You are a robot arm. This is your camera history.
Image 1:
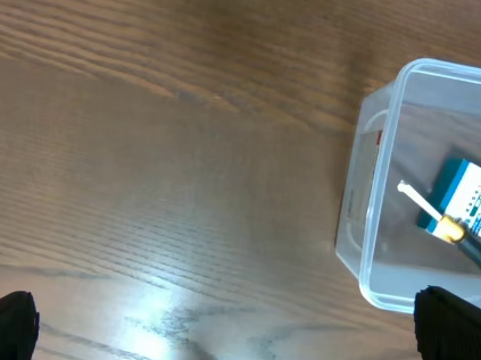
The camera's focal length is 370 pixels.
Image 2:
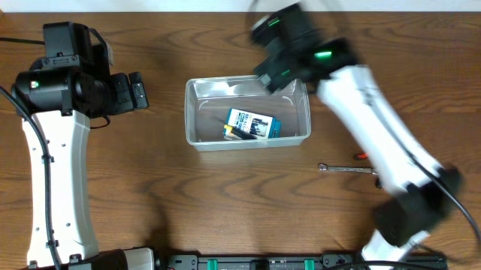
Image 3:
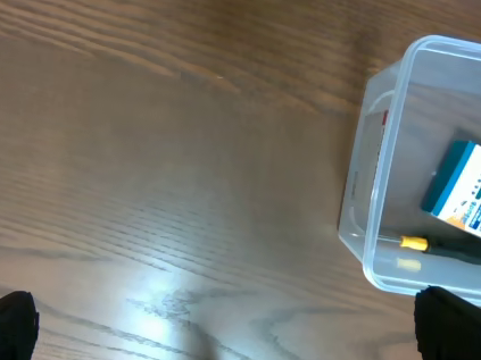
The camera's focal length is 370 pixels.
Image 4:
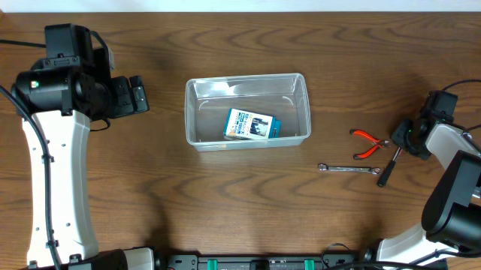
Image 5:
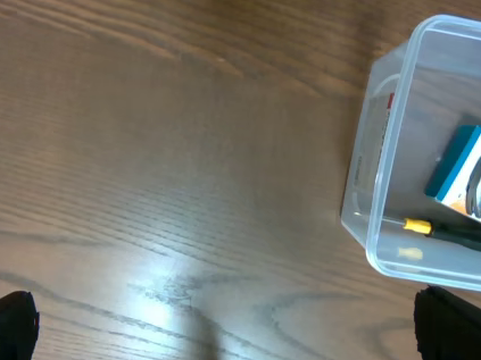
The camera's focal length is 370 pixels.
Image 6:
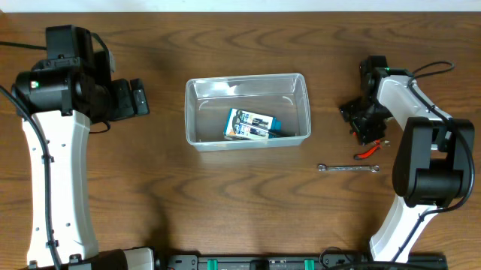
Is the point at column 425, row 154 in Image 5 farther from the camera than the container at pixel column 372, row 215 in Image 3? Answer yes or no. yes
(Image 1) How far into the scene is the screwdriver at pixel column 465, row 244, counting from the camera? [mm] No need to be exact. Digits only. 350
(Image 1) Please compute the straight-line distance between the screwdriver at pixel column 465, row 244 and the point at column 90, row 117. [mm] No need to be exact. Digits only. 373
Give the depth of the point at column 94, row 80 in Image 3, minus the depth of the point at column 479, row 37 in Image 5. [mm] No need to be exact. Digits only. 79
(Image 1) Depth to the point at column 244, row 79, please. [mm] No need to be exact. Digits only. 351
